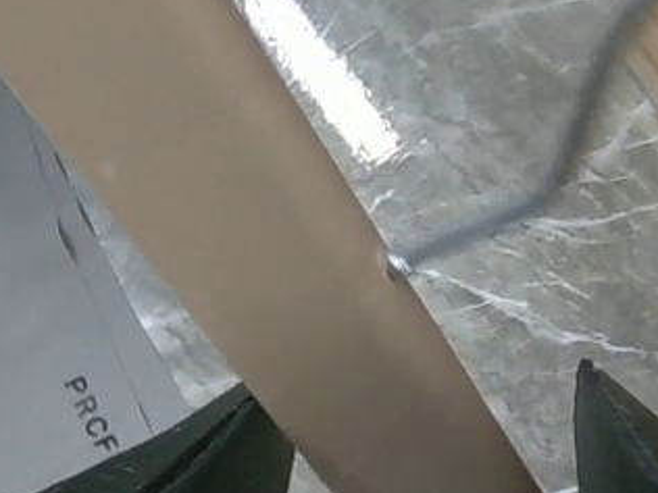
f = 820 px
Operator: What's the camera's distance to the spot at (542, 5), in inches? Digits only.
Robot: 12.2
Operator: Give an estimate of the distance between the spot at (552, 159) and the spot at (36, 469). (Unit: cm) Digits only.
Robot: 22.6
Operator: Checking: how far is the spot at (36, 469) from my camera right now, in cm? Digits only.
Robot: 31.9
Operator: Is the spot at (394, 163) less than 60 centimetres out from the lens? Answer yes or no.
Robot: yes
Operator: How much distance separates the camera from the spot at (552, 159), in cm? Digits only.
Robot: 30.9
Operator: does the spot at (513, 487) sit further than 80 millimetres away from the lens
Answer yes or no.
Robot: yes
